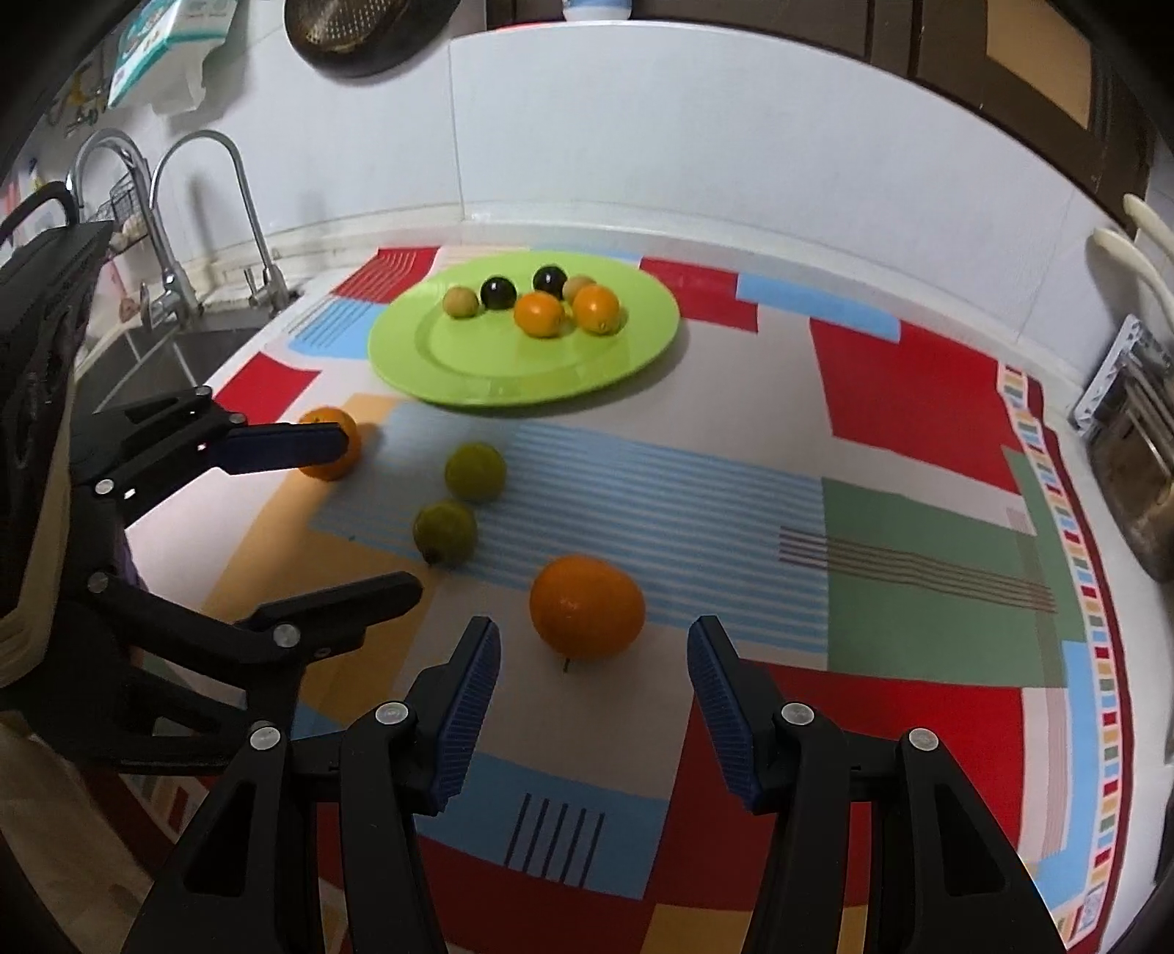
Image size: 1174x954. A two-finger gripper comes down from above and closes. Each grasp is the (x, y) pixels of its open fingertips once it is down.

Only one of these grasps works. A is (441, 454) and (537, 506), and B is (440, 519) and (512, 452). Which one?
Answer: A

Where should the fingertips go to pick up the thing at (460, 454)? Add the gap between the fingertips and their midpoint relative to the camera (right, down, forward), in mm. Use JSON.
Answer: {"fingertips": [[427, 499], [528, 469]], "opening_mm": 51, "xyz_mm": [-55, -10, 211]}

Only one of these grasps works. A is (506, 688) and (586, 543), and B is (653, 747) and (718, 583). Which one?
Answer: A

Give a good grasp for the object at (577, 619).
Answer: [[569, 719], [602, 543]]

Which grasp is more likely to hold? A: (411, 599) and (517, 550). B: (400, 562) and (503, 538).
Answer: B

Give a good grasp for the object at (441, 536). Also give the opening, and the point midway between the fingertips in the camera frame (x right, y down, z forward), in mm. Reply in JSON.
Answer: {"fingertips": [[400, 568], [500, 522]], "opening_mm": 49, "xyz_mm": [-62, 18, 190]}

